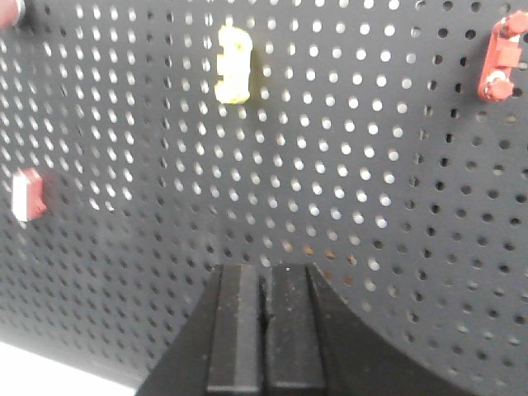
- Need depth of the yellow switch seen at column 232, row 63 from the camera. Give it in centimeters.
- Roughly 27.6 centimeters.
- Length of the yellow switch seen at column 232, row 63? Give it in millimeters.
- Probably 53 millimeters.
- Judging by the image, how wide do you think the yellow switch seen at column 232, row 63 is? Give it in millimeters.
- It measures about 23 millimeters.
